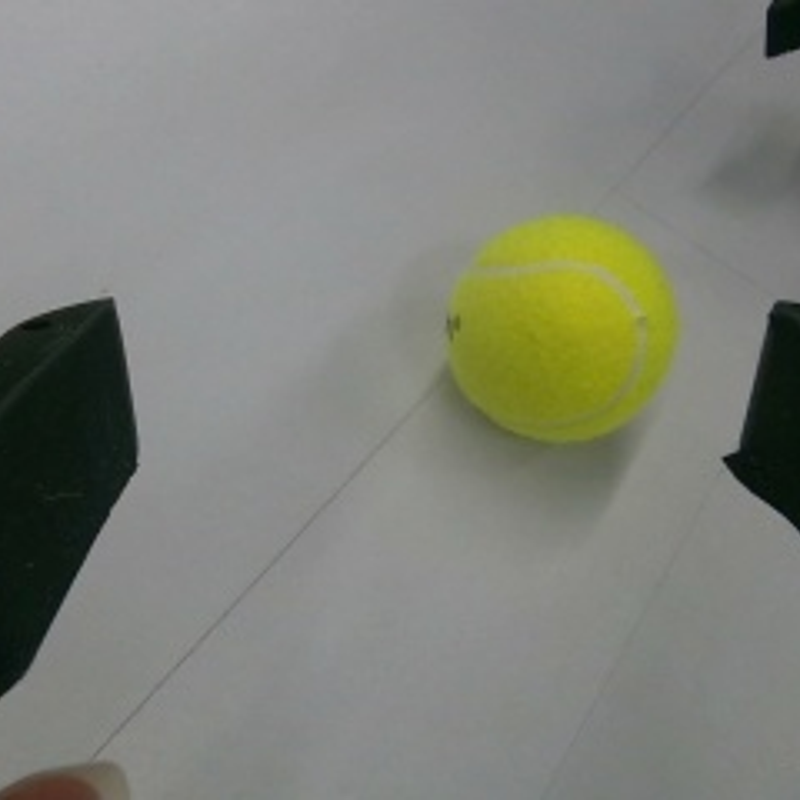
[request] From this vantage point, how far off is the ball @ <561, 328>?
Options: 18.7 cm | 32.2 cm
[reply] 18.7 cm
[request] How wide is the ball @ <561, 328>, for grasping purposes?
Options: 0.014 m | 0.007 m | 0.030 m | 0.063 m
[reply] 0.063 m
